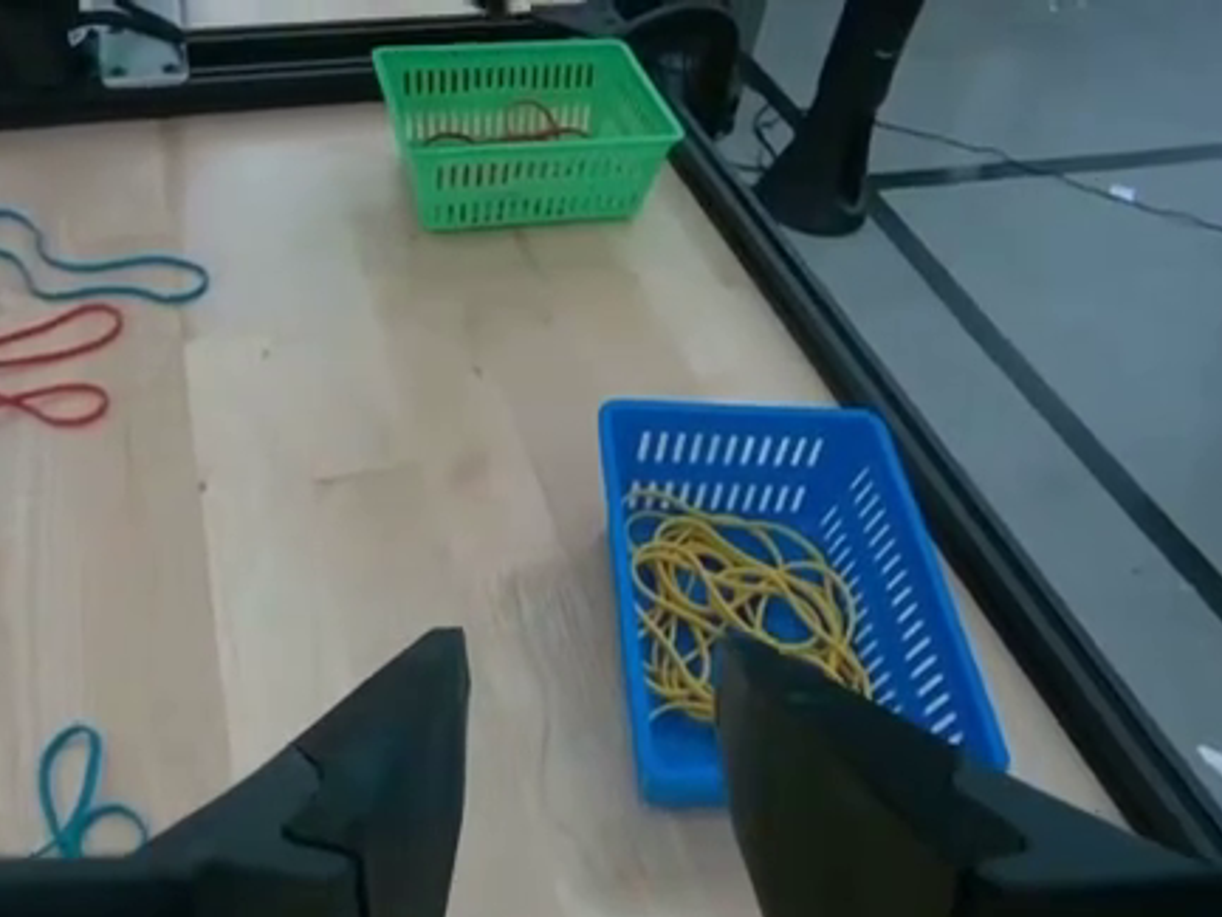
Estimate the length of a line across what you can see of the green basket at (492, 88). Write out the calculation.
Physical span ≈ 15.3 cm
Opposite edges: (395, 141), (677, 124)
Apparent span = √((677 − 395)² + (141 − 124)²) = 283 px
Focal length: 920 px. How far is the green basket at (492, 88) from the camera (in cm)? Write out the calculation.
Distance from the camera = focal length × physical span ÷ apparent span = 920 × 15.3 ÷ 283 = 49.7 cm
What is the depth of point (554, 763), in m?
0.321
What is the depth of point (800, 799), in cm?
8.2
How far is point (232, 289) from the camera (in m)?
0.462
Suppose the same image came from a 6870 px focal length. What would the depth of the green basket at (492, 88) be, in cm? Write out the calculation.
Distance from the camera = focal length × physical span ÷ apparent span = 6870 × 15.3 ÷ 283 = 371.4 cm
